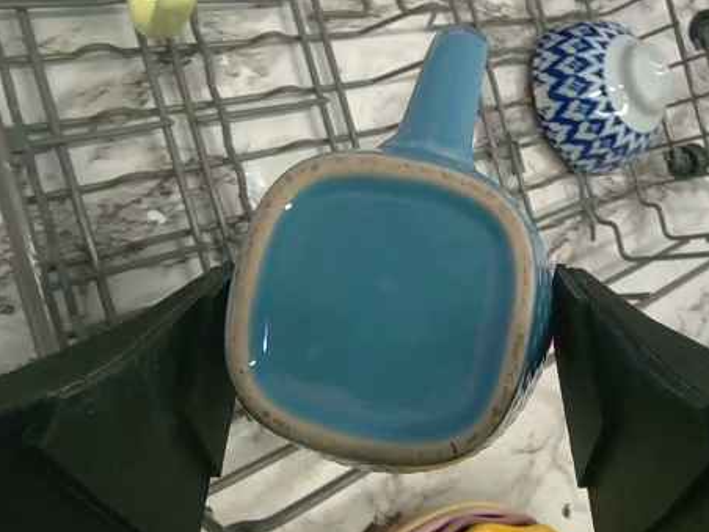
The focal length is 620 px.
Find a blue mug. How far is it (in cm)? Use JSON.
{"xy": [386, 331], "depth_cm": 10.1}
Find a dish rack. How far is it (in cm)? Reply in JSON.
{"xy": [132, 149], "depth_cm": 28.0}
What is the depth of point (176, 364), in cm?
10.2
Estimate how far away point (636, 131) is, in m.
0.42
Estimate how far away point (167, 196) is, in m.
0.29
